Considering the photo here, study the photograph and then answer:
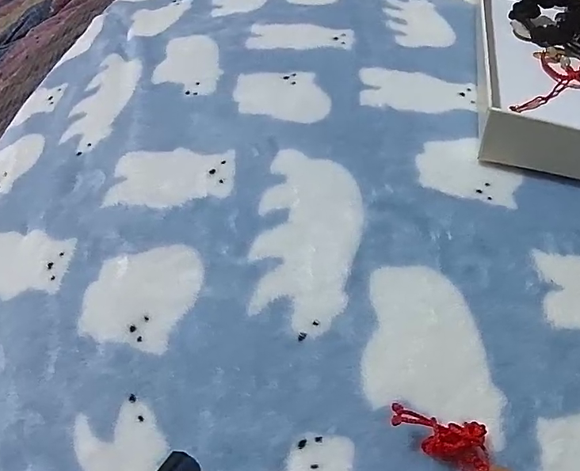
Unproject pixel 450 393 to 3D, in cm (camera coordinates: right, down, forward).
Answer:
(5.8, 5.8, 16.6)

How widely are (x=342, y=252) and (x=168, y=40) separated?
0.243 metres

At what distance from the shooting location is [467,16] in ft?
1.129

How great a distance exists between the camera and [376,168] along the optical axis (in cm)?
24.0

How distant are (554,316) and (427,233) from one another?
0.067m

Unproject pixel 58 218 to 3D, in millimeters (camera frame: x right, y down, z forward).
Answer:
(-127, -14, 247)

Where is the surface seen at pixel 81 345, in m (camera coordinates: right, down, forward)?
(-0.093, 0.043, 0.196)

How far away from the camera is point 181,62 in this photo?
0.324 metres

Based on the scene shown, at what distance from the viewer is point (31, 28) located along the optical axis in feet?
3.386

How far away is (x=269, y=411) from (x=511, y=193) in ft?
0.507

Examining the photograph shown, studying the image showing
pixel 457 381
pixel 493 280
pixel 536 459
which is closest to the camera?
pixel 536 459

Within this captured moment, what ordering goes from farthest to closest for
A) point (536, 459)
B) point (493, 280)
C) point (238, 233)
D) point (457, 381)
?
point (238, 233) > point (493, 280) > point (457, 381) > point (536, 459)

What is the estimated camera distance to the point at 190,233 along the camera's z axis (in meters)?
0.227

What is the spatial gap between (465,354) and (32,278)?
206 mm

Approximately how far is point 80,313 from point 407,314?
144 millimetres

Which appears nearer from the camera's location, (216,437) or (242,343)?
(216,437)

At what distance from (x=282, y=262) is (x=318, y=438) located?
77 mm

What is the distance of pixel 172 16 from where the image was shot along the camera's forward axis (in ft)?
1.242

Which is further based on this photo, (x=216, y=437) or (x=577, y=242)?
(x=577, y=242)

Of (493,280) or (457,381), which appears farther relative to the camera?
(493,280)

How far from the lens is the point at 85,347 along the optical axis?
195 millimetres

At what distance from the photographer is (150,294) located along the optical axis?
20.8 centimetres

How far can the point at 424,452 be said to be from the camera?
148 mm
